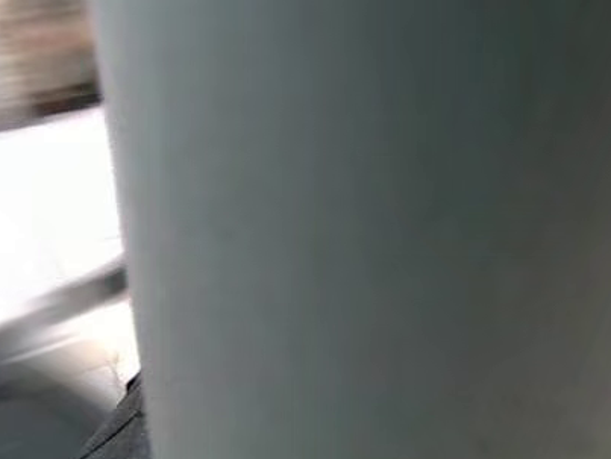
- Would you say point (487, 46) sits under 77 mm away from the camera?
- Yes.
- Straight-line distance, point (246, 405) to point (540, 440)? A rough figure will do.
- 23 mm.
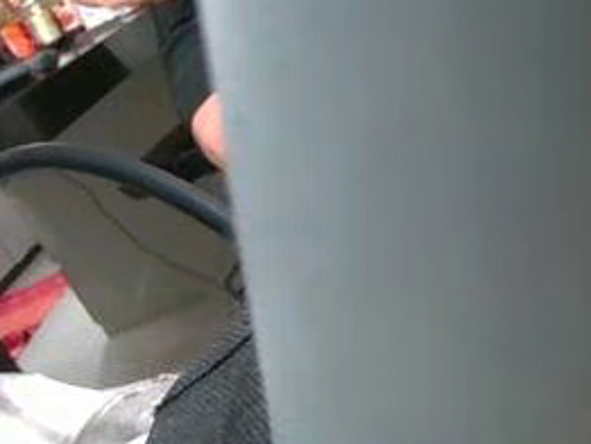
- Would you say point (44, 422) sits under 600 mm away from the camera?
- Yes.
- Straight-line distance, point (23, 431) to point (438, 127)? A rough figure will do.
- 240 mm.
